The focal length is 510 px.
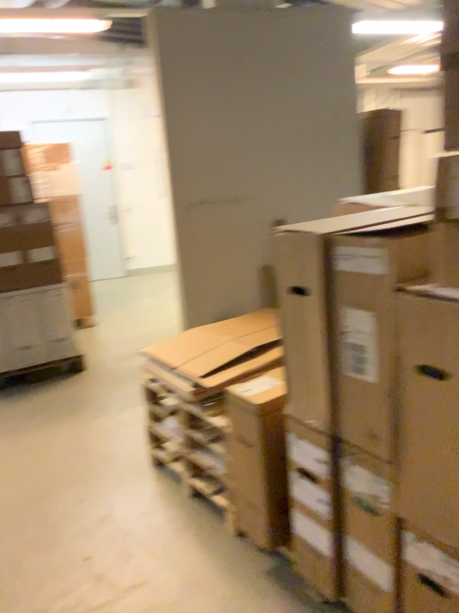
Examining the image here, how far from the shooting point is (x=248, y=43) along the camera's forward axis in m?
3.28

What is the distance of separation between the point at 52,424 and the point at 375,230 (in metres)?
2.66

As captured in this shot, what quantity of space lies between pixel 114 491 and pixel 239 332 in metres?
1.02

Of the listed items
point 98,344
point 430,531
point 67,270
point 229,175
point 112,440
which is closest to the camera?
point 430,531

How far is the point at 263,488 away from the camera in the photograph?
77.9 inches

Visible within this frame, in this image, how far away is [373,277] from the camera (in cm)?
137

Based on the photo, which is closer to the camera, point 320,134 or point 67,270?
point 320,134

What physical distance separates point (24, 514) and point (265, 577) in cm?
122

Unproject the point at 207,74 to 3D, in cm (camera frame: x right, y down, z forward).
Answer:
(-13, -144, 324)

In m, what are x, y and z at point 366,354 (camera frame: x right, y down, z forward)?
(0.39, 0.15, 1.43)

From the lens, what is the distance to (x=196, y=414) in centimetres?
253

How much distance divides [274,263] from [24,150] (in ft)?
6.54

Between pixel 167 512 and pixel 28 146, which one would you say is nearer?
pixel 167 512

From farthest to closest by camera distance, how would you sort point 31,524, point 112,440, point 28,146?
point 28,146 > point 112,440 > point 31,524

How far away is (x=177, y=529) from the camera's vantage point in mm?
2268

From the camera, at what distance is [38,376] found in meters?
4.06

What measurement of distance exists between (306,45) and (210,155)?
3.18 feet

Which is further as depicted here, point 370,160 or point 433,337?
point 370,160

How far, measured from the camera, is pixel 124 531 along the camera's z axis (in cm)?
228

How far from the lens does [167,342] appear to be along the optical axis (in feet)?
8.89

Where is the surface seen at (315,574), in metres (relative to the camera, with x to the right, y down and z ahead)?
(0.33, 1.03, 1.91)

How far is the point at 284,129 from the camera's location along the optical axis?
343cm

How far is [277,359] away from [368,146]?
6.26ft
